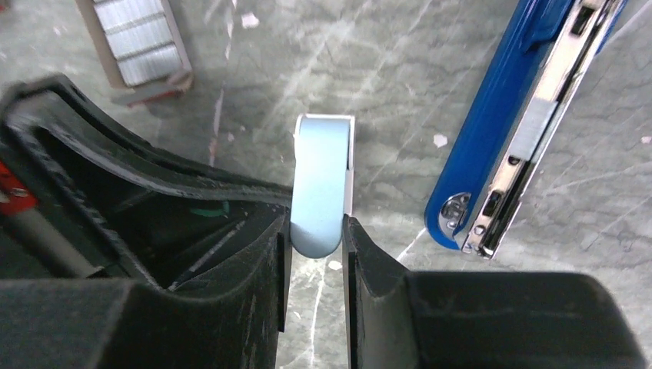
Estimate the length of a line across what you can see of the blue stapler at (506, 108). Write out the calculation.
Physical span ≈ 3.9 cm
Opposite edges: (478, 93), (553, 133)
Apparent span = √((553 - 478)² + (133 - 93)²) = 85 px
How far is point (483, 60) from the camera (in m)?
0.158
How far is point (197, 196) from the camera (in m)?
0.125
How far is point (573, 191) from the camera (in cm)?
17.3
